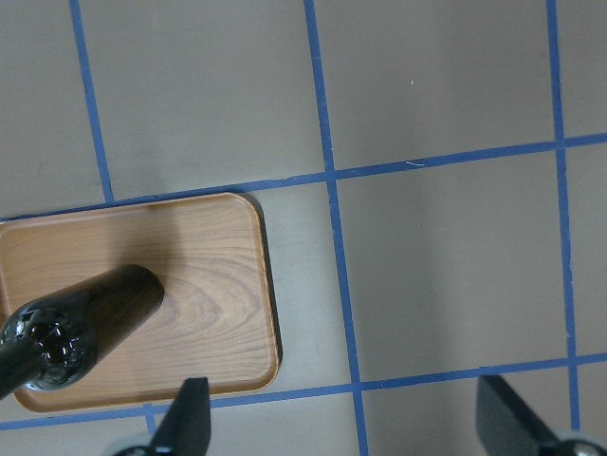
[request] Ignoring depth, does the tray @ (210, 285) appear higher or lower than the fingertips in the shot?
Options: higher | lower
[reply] higher
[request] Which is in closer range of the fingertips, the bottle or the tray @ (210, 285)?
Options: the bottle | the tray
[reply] the bottle
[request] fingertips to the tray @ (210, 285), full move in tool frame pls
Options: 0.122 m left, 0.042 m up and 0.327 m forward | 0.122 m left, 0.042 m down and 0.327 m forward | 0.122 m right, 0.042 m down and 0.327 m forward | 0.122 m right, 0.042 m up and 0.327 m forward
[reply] 0.122 m left, 0.042 m down and 0.327 m forward
